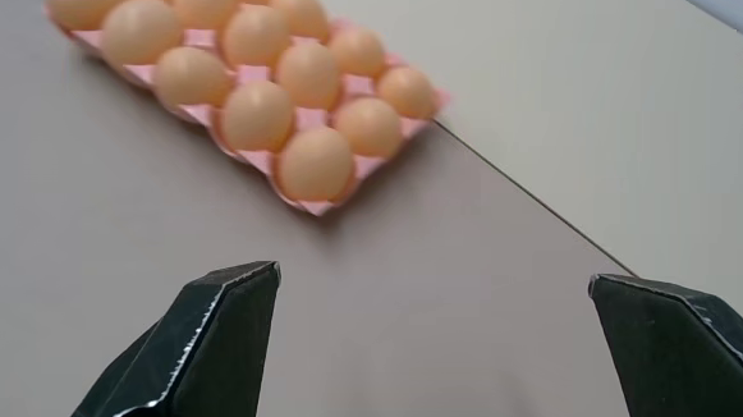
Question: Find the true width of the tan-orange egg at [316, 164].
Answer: I'd put it at 4.1 cm.

